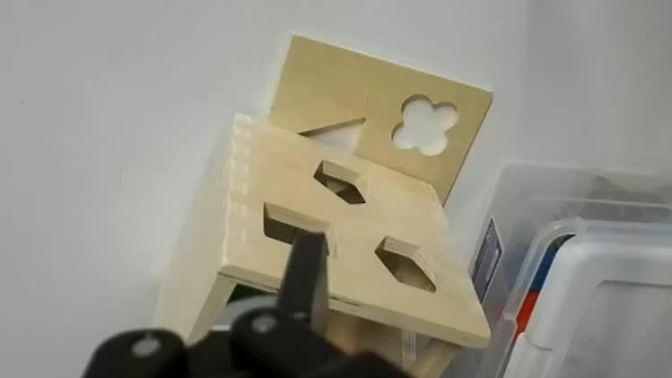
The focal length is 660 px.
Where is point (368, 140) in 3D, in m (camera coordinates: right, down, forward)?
(0.021, -0.031, 0.420)

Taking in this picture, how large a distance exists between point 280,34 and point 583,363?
0.26 metres

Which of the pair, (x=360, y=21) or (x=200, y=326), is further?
(x=360, y=21)

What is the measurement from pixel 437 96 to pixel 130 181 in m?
0.19

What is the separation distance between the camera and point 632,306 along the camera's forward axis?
36.8 cm

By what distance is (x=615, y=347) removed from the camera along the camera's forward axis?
1.255ft

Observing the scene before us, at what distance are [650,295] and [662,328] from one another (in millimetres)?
29

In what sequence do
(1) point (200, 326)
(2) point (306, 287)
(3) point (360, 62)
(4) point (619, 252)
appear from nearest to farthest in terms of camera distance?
(2) point (306, 287), (1) point (200, 326), (4) point (619, 252), (3) point (360, 62)

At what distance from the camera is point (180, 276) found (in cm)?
37.5

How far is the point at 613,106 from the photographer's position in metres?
0.43

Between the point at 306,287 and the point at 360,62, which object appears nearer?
the point at 306,287

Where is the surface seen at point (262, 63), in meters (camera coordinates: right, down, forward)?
(-0.043, -0.074, 0.387)

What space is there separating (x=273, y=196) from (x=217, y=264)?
0.06m

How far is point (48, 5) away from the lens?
353 mm

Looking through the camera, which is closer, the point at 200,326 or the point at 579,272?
the point at 200,326

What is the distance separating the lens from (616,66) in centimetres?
41.7

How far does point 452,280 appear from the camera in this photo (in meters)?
0.34

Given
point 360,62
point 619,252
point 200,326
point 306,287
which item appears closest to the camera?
point 306,287

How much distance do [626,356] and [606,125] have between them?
0.502 feet

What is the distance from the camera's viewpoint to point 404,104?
414mm

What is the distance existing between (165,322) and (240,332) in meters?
0.28

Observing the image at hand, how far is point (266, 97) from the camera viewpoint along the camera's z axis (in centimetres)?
39.8

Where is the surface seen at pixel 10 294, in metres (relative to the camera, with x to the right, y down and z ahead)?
(-0.200, 0.064, 0.423)
